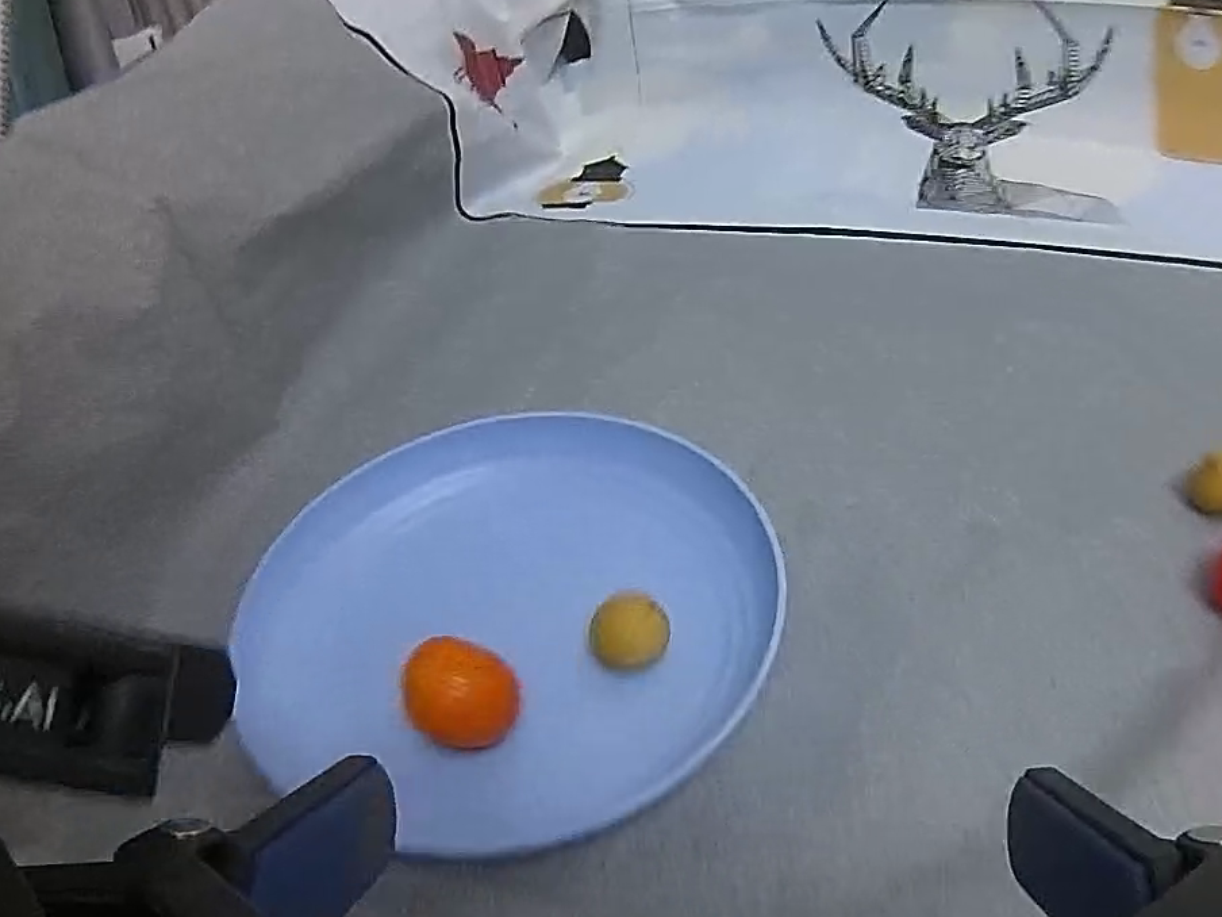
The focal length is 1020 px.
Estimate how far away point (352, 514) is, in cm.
38.6
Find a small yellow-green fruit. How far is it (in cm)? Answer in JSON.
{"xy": [627, 629], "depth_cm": 32.8}
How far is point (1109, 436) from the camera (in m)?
0.404
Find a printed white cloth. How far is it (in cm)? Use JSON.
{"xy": [983, 61], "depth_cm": 58.3}
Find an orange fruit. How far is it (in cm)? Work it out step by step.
Location: (460, 691)
Edges: (401, 680), (520, 710)
Apparent size = √((520 − 401)² + (710 − 680)²) = 123 px
Actual size ≈ 3.9 cm
Distance = focal length × actual size / apparent size = 1020 × 3.9 / 123 = 32.3 cm
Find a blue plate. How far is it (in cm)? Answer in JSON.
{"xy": [496, 494], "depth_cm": 39.8}
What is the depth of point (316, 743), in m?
0.321
